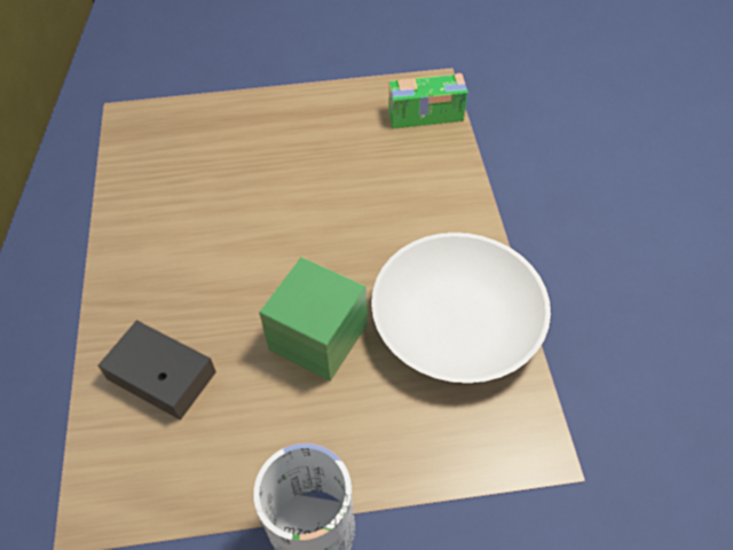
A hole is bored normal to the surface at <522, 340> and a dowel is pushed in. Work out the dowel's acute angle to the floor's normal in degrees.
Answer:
44
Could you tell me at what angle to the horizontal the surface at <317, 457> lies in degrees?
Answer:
90
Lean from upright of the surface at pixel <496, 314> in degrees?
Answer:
88
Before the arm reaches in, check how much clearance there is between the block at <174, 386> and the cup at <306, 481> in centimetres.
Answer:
9.5
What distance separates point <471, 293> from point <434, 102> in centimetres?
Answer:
19.4
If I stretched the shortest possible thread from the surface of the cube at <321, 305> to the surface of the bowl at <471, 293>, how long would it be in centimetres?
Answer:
0.4
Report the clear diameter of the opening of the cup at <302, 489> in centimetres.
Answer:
4.8
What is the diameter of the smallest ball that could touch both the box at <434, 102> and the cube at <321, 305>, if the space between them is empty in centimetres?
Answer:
19.8
